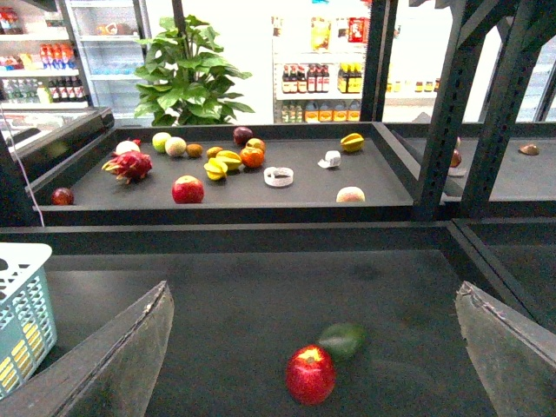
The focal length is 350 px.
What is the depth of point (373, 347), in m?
0.60
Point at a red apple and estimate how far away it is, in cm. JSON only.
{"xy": [310, 374], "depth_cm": 49.6}
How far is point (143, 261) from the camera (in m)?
0.81
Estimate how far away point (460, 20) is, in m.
0.63
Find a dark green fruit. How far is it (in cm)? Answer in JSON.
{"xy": [342, 340], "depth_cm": 56.9}
